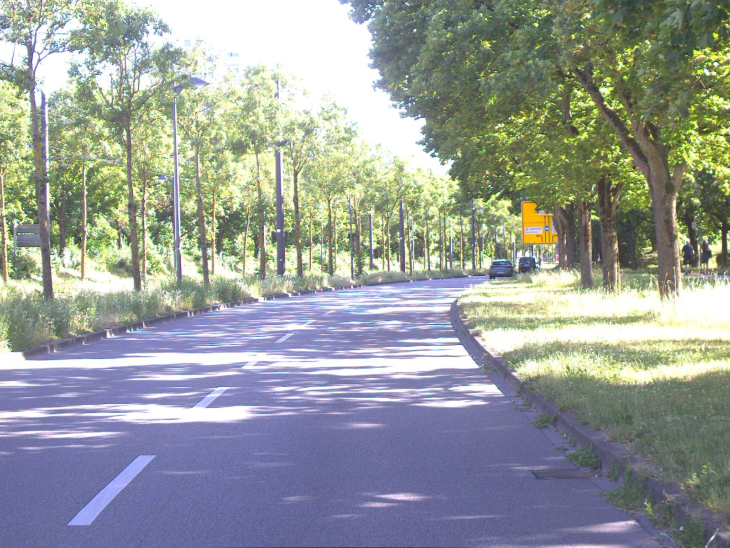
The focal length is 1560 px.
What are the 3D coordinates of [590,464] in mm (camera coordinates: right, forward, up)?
(1614, 11236, -1353)

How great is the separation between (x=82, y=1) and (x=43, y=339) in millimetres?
7196

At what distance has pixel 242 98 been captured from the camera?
49.1 m

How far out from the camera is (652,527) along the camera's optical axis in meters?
8.83

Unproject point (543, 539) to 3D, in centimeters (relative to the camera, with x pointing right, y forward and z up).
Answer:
(95, 840, -141)

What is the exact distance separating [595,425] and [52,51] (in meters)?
19.1

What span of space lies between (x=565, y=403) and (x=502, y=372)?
5.47m

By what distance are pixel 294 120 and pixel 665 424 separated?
152ft

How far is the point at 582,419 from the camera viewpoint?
43.0ft

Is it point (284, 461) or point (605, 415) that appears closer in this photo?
point (284, 461)

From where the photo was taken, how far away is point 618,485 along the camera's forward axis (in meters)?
10.4

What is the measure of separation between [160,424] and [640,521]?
5996mm

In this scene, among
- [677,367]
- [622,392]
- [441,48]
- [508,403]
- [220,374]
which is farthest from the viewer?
[441,48]

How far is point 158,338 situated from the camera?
2774 centimetres

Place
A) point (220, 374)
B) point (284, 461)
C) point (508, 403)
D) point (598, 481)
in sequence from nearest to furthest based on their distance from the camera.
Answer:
1. point (598, 481)
2. point (284, 461)
3. point (508, 403)
4. point (220, 374)

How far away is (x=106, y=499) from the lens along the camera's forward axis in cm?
965

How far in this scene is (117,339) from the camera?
27617 millimetres

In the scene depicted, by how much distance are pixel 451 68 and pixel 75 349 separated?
28.0 ft

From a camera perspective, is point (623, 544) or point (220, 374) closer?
point (623, 544)

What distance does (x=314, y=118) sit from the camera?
5869cm

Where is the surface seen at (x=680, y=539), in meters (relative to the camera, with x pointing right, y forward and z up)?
(1.67, 8.29, -1.39)

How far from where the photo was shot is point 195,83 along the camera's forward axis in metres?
39.3

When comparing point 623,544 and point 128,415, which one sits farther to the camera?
point 128,415
